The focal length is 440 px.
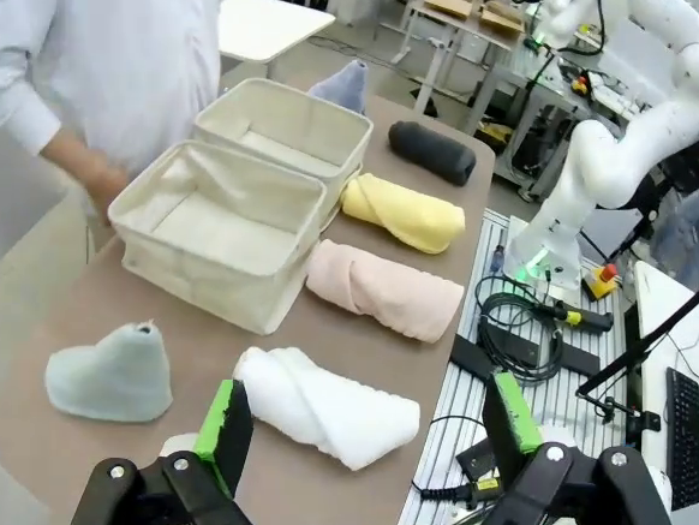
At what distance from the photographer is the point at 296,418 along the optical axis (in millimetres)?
506

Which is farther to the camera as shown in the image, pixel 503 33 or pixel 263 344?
pixel 503 33

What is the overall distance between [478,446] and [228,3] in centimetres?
173.8

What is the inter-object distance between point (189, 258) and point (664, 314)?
1221 mm

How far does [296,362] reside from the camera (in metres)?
0.553

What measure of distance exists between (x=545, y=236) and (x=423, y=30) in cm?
409.7

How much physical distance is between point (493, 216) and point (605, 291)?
38.4 centimetres

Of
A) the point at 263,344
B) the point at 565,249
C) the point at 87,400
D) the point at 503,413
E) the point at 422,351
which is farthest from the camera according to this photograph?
the point at 565,249

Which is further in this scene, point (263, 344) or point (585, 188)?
point (585, 188)

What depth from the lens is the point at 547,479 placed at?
8.4 centimetres

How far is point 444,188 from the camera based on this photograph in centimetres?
96.2

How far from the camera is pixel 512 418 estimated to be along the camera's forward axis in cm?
11.1

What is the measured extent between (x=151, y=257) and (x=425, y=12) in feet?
6.860

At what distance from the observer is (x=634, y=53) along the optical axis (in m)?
1.887

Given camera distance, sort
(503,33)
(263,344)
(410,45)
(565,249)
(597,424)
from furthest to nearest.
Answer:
(410,45) > (503,33) > (565,249) > (597,424) > (263,344)

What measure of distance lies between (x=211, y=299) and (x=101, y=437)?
0.834 feet

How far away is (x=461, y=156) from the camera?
3.076 ft

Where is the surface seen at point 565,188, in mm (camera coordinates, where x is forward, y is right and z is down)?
(918, 501, -175)

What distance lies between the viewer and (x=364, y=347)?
2.173 feet

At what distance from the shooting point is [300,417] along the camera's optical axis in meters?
0.506

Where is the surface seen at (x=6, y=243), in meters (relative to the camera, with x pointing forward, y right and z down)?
(1.491, -1.511, -0.091)

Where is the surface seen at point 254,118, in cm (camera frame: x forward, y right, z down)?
(89.7, -20.8, -31.4)
